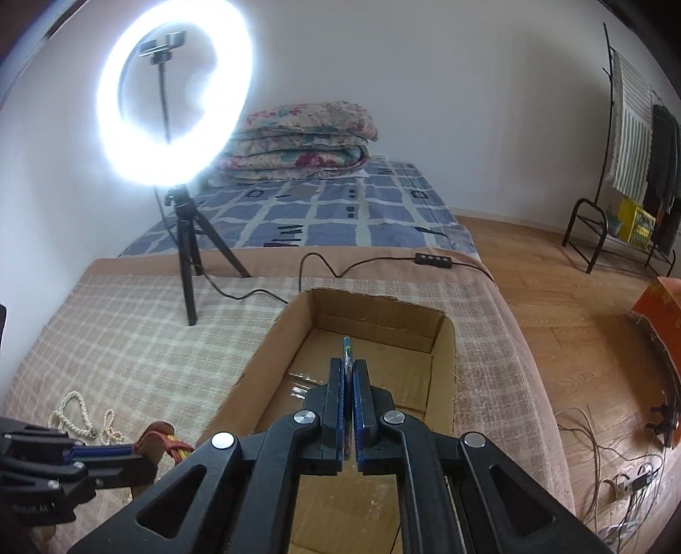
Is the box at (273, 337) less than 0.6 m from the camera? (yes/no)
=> Yes
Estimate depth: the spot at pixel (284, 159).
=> 0.940 m
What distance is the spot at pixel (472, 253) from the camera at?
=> 0.516 m
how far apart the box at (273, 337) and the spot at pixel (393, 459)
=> 0.206 m
